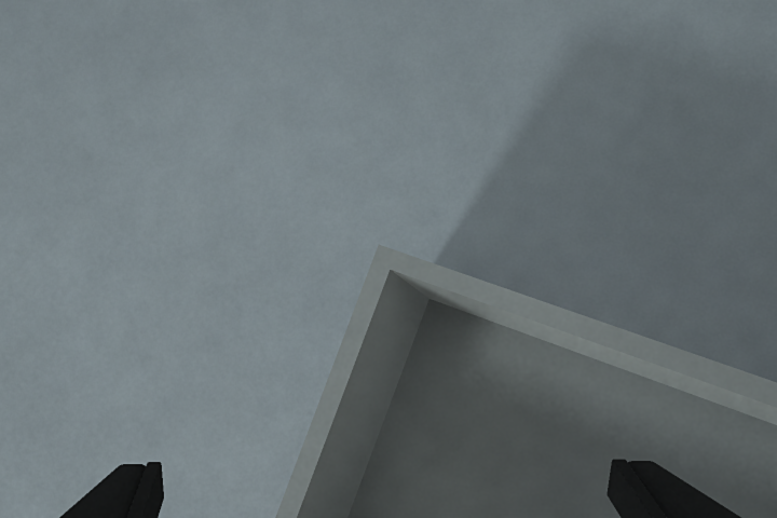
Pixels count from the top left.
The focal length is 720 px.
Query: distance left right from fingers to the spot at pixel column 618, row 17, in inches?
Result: right: 3.6
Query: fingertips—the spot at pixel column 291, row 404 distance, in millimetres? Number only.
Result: 149
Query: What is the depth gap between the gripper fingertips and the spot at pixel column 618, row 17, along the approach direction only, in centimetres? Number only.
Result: 16.3
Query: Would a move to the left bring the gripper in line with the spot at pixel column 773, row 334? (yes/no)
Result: No
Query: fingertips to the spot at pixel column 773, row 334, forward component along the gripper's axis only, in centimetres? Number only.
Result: 10.6
